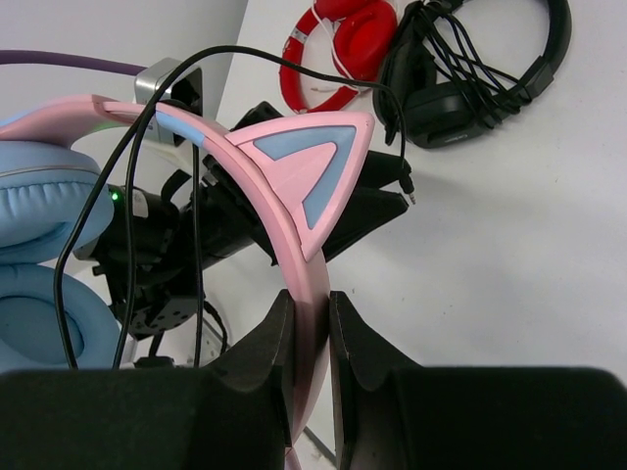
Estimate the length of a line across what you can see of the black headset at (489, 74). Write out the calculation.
True size ≈ 15.6 cm
Opposite edges: (379, 74), (553, 74)
Apparent size = 553 - 379 = 174 px
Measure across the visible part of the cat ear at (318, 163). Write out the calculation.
True size ≈ 3.8 cm
Opposite edges: (275, 192), (372, 129)
Apparent size = √((372 - 275)² + (192 - 129)²) = 116 px
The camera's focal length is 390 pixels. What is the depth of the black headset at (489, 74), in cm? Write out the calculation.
Distance from the camera = focal length × true size / apparent size = 390 × 15.6 / 174 = 35.0 cm
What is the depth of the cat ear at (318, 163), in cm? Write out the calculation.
Distance from the camera = focal length × true size / apparent size = 390 × 3.8 / 116 = 12.8 cm
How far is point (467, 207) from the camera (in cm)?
39.9
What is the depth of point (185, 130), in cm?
13.6
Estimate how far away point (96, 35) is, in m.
0.639
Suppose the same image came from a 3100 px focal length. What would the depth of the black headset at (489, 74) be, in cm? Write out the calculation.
Distance from the camera = focal length × true size / apparent size = 3100 × 15.6 / 174 = 277.9 cm
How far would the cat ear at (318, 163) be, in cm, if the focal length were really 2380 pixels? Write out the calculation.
Distance from the camera = focal length × true size / apparent size = 2380 × 3.8 / 116 = 78.0 cm
